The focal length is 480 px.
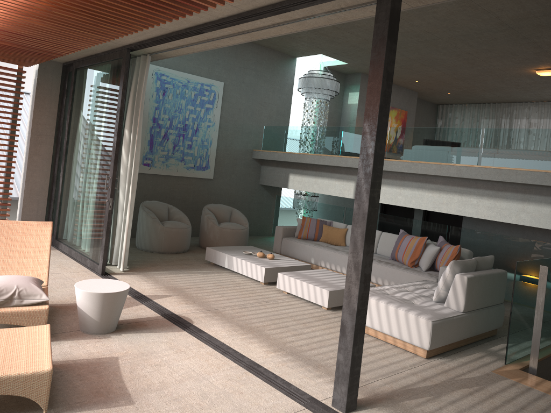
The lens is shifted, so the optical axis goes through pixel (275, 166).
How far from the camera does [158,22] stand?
4.26 m

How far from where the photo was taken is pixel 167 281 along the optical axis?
6106mm

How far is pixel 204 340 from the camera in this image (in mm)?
4274

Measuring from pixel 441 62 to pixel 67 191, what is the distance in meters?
7.93

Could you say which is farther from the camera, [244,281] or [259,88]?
[259,88]

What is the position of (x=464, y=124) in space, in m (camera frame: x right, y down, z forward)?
(5.92, -1.32, 14.92)

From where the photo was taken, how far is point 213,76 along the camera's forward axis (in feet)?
32.4

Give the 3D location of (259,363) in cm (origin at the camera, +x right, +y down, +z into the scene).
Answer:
(-13, 161, 389)

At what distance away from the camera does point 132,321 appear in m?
4.57

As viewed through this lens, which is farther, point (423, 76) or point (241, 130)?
point (423, 76)

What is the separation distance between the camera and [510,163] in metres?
6.71

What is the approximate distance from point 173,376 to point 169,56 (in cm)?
428

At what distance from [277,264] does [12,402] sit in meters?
4.16

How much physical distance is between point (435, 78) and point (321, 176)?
4.61 metres

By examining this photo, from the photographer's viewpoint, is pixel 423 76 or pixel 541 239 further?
pixel 423 76

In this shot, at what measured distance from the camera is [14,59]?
7.00 meters

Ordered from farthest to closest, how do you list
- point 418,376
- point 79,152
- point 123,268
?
point 79,152 → point 123,268 → point 418,376

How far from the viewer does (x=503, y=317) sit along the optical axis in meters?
5.34

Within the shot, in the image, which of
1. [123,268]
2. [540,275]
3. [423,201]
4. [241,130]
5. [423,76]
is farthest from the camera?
[423,76]

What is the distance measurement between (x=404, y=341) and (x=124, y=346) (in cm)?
255

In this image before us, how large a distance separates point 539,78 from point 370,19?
17.0 ft

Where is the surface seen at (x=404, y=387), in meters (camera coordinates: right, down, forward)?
(1.01, 1.74, 3.74)

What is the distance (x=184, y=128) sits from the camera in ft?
31.1
